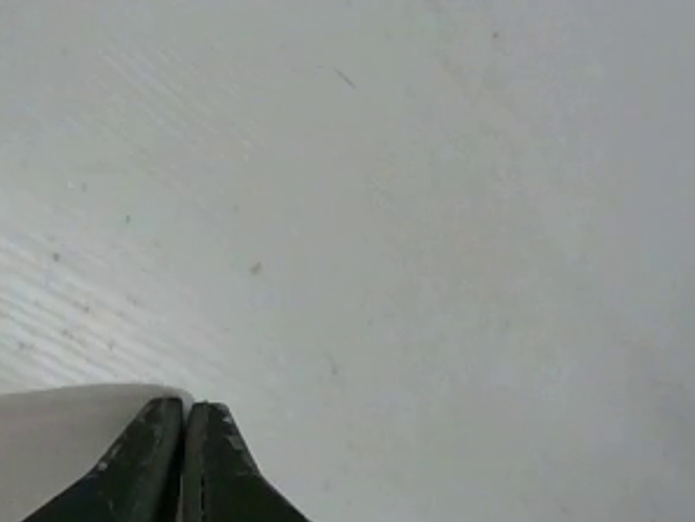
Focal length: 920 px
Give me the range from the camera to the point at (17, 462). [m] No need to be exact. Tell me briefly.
The camera sees the point at (17, 462) at a depth of 0.25 metres.

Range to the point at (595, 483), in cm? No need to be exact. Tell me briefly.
Looking through the camera, the point at (595, 483) is about 48 centimetres away.

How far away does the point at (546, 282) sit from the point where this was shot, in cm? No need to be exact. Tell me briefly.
The point at (546, 282) appears at a camera distance of 45 centimetres.

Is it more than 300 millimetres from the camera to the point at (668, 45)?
Yes

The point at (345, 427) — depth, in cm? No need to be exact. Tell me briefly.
Looking through the camera, the point at (345, 427) is about 35 centimetres away.

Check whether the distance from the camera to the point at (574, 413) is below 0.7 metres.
Yes

